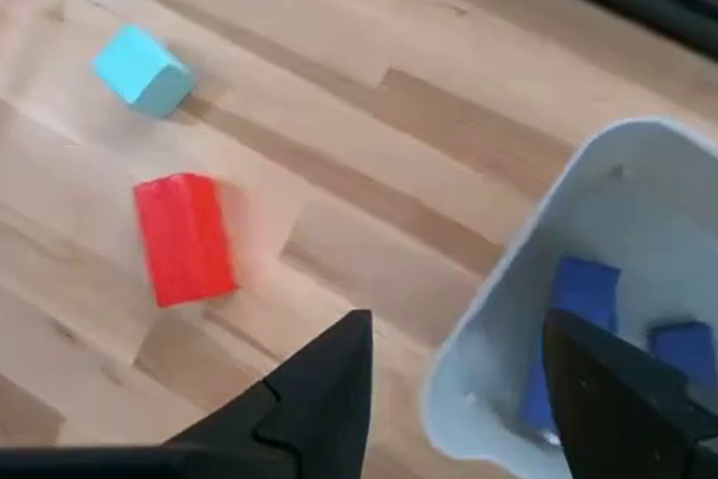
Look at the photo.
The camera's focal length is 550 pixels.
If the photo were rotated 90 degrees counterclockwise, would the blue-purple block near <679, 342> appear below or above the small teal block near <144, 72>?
above
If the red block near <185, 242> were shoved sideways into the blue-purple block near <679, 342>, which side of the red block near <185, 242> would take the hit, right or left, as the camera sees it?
right
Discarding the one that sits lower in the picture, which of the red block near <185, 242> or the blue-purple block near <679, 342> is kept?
the red block
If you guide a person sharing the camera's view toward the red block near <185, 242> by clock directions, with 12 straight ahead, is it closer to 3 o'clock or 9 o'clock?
9 o'clock
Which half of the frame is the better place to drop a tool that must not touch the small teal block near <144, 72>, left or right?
right
